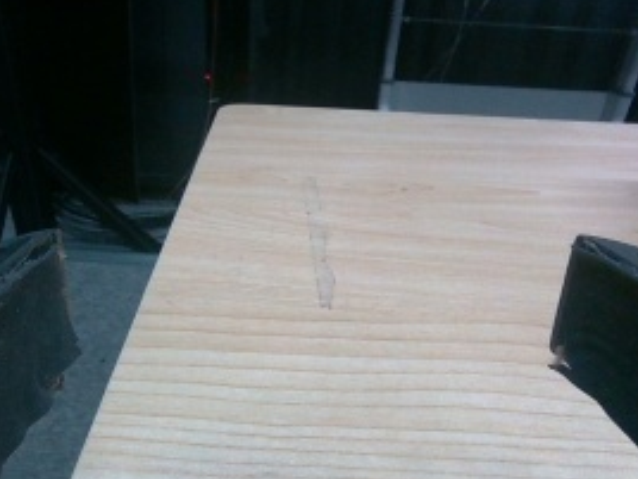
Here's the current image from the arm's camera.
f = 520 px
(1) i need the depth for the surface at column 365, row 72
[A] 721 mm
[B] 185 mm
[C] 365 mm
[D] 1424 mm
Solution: [D]
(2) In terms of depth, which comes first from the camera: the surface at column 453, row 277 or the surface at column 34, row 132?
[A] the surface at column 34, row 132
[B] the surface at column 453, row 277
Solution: [B]
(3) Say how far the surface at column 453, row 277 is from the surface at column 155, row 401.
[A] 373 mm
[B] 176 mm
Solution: [B]
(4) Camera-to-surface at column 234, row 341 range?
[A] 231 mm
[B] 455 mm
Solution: [A]
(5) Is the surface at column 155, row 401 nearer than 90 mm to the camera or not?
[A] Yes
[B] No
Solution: [B]
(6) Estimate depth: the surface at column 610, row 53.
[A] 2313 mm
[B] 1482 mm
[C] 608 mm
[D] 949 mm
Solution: [B]
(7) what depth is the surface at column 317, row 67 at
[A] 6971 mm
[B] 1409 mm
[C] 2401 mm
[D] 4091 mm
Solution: [B]
